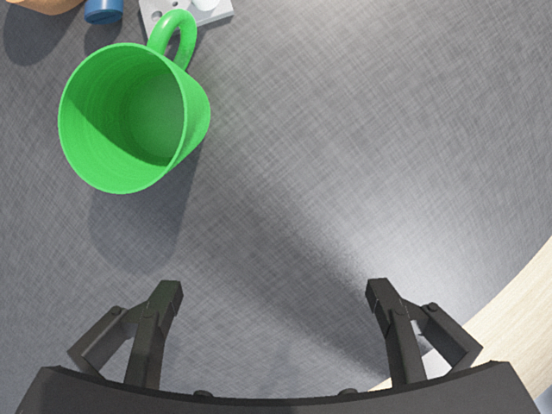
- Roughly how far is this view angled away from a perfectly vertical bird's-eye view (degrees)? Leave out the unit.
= 19
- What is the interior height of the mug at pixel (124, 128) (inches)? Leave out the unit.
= 3.1
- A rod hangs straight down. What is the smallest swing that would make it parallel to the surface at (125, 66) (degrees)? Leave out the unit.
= 3
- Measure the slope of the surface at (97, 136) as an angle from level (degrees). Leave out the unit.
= 87
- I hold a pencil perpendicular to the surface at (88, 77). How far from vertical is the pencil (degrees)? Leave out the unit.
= 88
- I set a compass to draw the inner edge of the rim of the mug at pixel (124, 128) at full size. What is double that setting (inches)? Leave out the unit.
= 2.8
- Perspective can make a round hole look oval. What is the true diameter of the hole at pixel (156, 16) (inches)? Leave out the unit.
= 0.4
